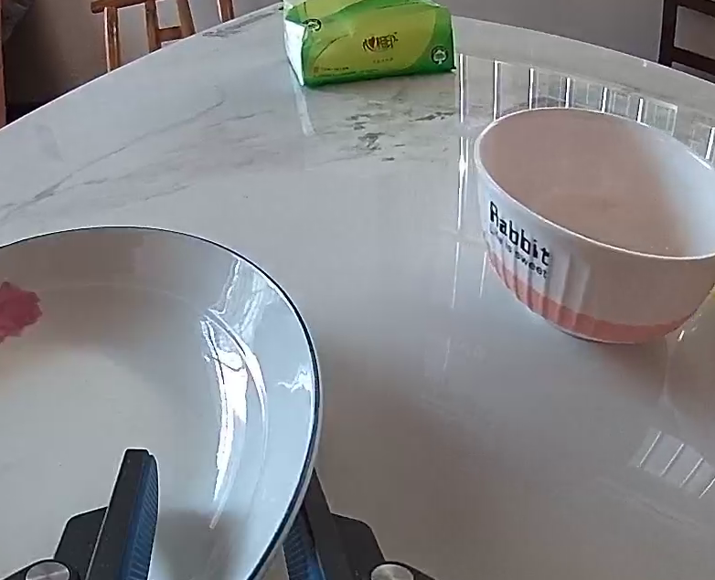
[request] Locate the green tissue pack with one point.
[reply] [368, 36]
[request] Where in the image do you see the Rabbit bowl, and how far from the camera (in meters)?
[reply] [610, 227], 0.254 metres
